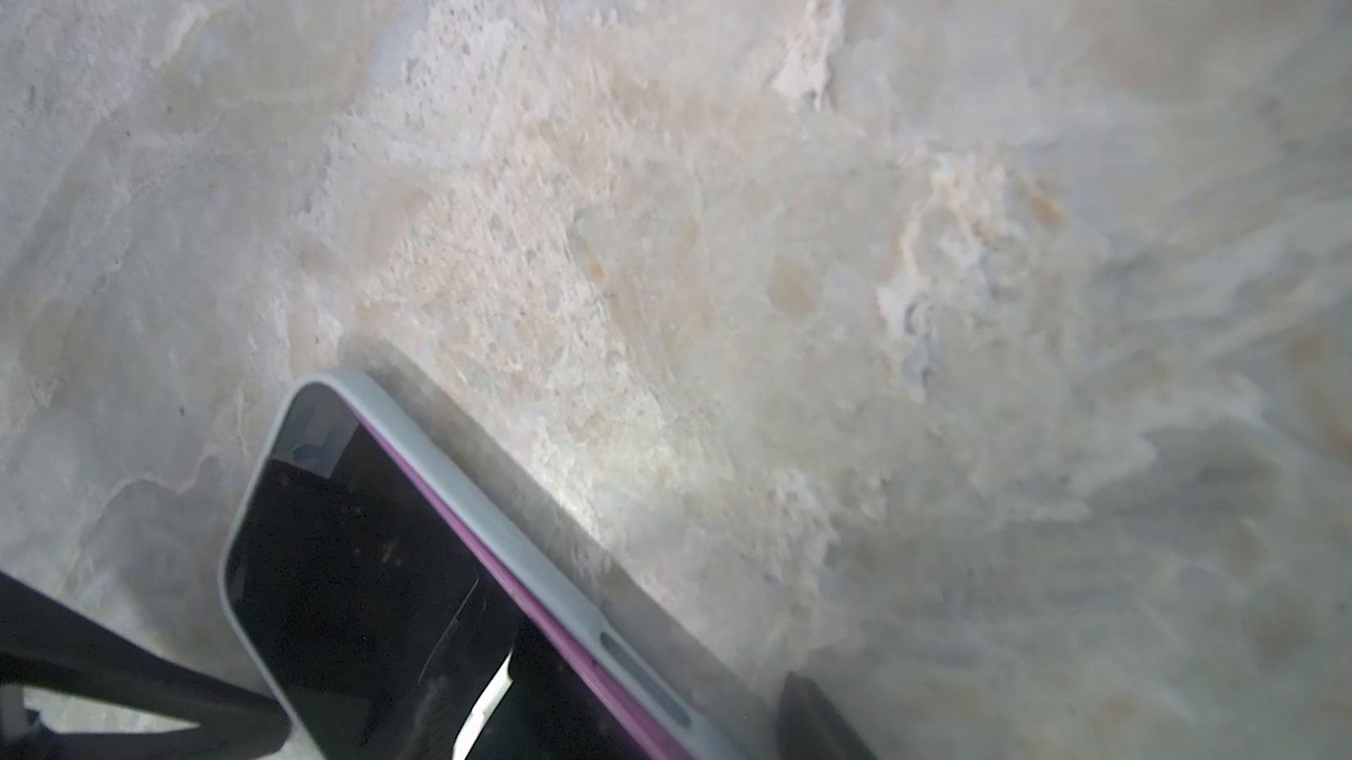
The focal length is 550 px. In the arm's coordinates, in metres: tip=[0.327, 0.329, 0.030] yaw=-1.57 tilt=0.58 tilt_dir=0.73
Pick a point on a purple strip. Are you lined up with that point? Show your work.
Purple strip: pixel (549, 625)
Going straight down, the gripper lands at: (623, 689)
Gap right in the image ~ -0.015 m
Gap up in the image ~ 0.009 m
Image right, in the arm's axes = (cos(yaw), sin(yaw)) = (cos(-1.57), sin(-1.57)) = (0.001, -1.000)
Image up, in the arm's axes = (-sin(yaw), cos(yaw)) = (1.000, 0.001)
Move = gap right * image right + gap up * image up = -0.015 * (0.001, -1.000) + 0.009 * (1.000, 0.001) = (0.009, 0.015) m
New position = tip + move = (0.327, 0.329) + (0.009, 0.015) = (0.336, 0.344) m
Length of the move = sqrt(0.009**2 + 0.015**2) = 0.017 m
Lined up (within 0.02 m)? 0.017 < 0.02, so yes
